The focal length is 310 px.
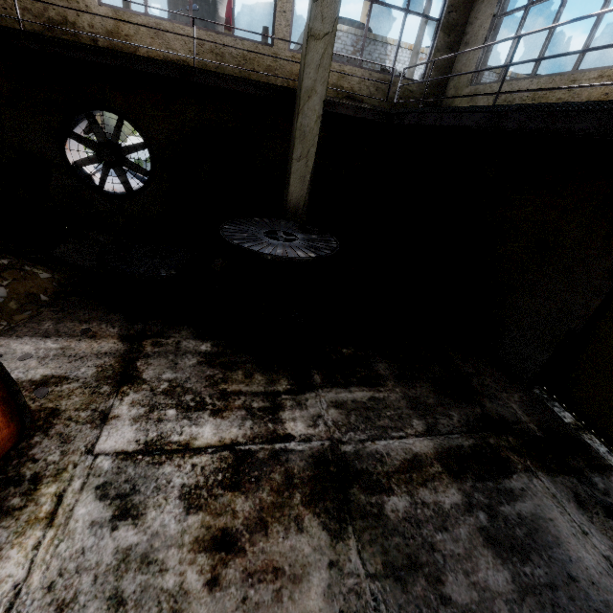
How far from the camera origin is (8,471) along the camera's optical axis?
3115mm

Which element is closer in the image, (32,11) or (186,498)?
(186,498)

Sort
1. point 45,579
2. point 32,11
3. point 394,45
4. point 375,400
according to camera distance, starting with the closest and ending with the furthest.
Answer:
point 45,579, point 375,400, point 32,11, point 394,45

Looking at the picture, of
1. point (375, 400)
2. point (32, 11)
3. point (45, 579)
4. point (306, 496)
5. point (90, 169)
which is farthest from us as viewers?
point (90, 169)

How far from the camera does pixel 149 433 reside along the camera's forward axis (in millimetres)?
3719

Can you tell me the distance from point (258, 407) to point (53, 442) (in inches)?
91.9

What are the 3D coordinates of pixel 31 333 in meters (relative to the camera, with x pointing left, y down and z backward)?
(4.34, 0.43, -4.83)

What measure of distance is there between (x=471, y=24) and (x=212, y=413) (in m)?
10.6

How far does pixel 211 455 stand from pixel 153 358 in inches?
77.8

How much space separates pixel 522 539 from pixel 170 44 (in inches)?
424

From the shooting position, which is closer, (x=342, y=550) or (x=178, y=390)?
(x=342, y=550)

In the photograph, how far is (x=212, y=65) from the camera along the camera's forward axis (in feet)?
24.1

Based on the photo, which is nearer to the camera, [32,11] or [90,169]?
[32,11]

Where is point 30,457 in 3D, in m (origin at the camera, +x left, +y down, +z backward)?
(2.94, 1.61, -3.27)

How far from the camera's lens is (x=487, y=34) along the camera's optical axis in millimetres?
7156

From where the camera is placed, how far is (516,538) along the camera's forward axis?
3.35 metres

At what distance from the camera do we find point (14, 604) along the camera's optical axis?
234 centimetres

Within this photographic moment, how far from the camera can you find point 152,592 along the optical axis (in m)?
2.53

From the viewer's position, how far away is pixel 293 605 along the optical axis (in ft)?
8.50

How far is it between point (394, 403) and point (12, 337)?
19.6ft

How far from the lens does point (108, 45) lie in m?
6.84

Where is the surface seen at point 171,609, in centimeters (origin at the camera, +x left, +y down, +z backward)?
(108, 243, -246)

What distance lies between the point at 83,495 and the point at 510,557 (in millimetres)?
4383
